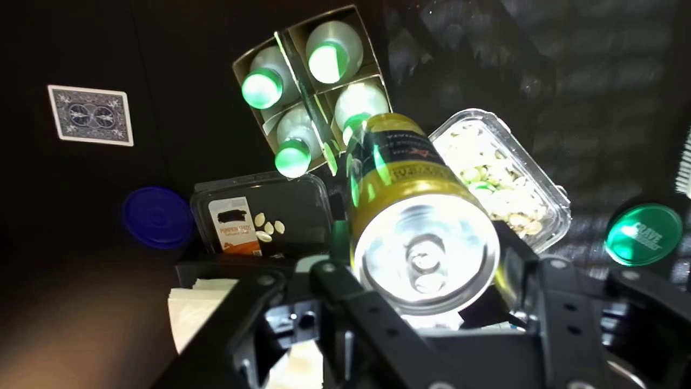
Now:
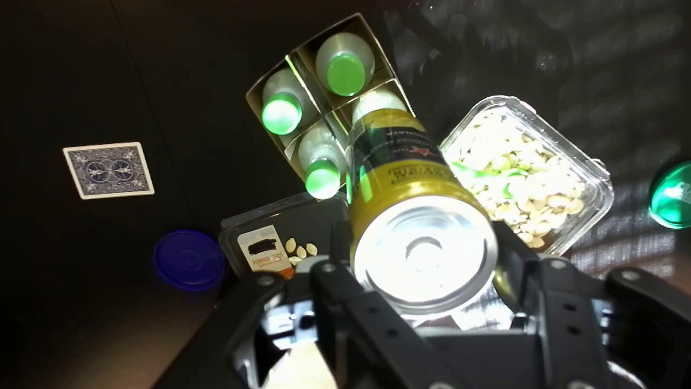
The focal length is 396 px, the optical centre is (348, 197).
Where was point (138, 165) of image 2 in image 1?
[121, 115]
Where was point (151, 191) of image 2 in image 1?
[130, 143]
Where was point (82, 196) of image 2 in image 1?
[60, 137]
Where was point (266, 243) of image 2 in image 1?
[236, 214]
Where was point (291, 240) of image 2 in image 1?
[261, 214]
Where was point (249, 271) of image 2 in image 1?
[216, 239]
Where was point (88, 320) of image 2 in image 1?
[49, 260]
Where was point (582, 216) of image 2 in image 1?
[539, 238]
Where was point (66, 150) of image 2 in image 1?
[50, 87]
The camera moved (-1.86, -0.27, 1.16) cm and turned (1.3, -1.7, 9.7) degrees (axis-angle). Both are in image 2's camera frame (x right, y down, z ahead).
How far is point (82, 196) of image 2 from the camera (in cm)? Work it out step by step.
In image 1: (60, 137)
Lens distortion: small
Corrected for the turn = (60, 137) rotated by (-1.3, 1.7, -9.7) degrees = (73, 194)
Shift in x = 73 - 82 = -9 px, too small to triangulate
Depth ≈ 48.1 cm
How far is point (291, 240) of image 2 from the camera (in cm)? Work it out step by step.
In image 1: (261, 214)
Lens distortion: small
Corrected for the turn = (261, 214) rotated by (-1.3, 1.7, -9.7) degrees = (278, 236)
Shift in x = 278 - 291 = -13 px
Pixels from centre = 278 - 348 = -70 px
Depth = (focal length · move right - pixels from centre · move ahead) / shift = (396 · (-1.86) - (-70) · 1.16) / (-13) = (-736.56 - (-81.2)) / (-13) = -655.36 / (-13) = 50.4 cm
